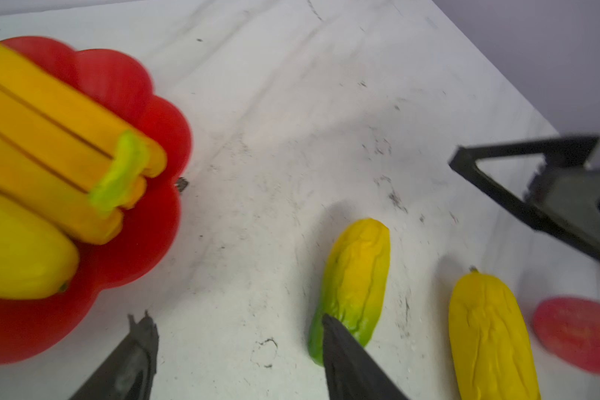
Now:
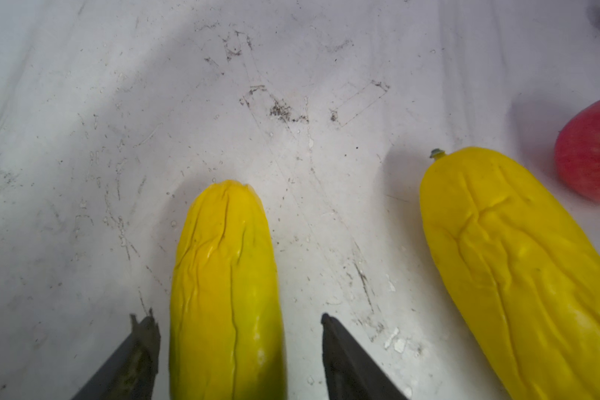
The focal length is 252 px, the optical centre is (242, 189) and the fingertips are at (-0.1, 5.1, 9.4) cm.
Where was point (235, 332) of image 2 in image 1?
[371, 281]
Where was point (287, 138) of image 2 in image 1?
[393, 215]
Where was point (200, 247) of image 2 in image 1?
[363, 241]
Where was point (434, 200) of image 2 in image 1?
[463, 289]
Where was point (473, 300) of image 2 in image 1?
[463, 340]
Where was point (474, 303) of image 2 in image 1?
[463, 342]
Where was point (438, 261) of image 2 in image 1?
[452, 317]
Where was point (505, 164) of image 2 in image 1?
[506, 290]
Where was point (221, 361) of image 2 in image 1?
[363, 289]
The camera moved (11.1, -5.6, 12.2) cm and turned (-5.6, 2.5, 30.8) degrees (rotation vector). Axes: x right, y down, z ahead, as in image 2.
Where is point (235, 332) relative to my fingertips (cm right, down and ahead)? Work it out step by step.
Match in image 1: (371, 281)
Lens distortion: small
With the camera's turn undone = (371, 281) rotated by (5.6, -2.5, -30.8) degrees = (377, 181)
Shift in y = 181 − 332 = -151 px
Pixels from centre = 181 − 189 = -8 px
Depth = (focal length × move down − pixels from centre × move ahead) ÷ shift = (252 × (-5.6) − (-8) × 12.2) ÷ (-151) = (-1411.2 − (-97.6)) ÷ (-151) = -1313.6 ÷ (-151) = 8.7 cm
Right of the camera ≈ -0.3 cm
Down from the camera ≈ 4.6 cm
Offset = (right, down, depth) − fingertips = (-0.3, 4.6, 8.7) − (-0.1, 5.1, 9.4) = (-0.2, -0.5, -0.7) cm
If I closed now, would that point be between the fingertips? yes
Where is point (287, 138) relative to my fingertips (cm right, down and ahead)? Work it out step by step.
Match in image 1: (393, 215)
Lens distortion: small
With the camera's turn undone = (393, 215) rotated by (5.6, -2.5, -30.8) degrees = (366, 114)
Shift in x = 366 − 287 = 79 px
Pixels from centre = 366 − 242 = 124 px
Depth = (focal length × move right − pixels from centre × move ahead) ÷ shift = (252 × 11.1 − 124 × 12.2) ÷ 79 = (2797.2 − 1512.8) ÷ 79 = 1284.4 ÷ 79 = 16.3 cm
Right of the camera ≈ 2.9 cm
Down from the camera ≈ -3.0 cm
Offset = (right, down, depth) − fingertips = (2.9, -3.0, 16.3) − (-0.1, 5.1, 9.4) = (3.0, -8.1, 6.9) cm
If I closed now, would that point be between the fingertips? no
